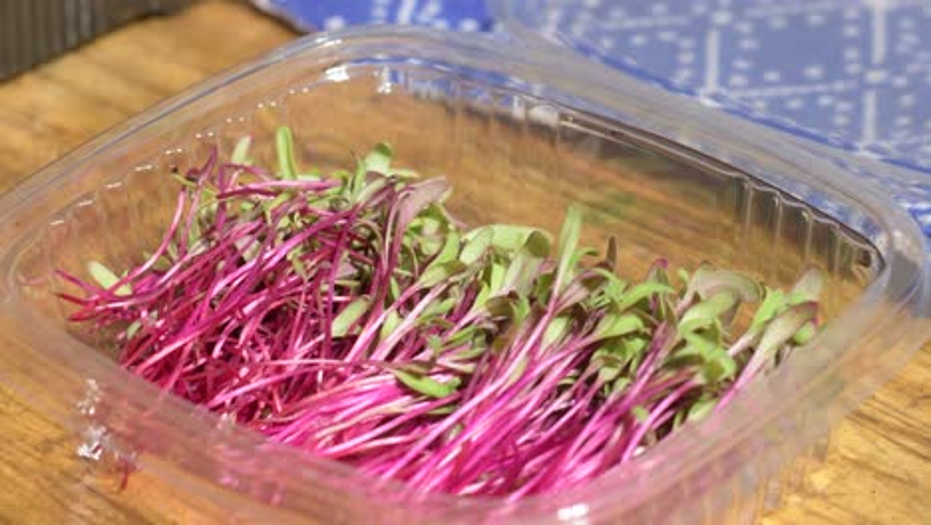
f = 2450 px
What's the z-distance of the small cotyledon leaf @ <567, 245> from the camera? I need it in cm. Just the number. 42.6
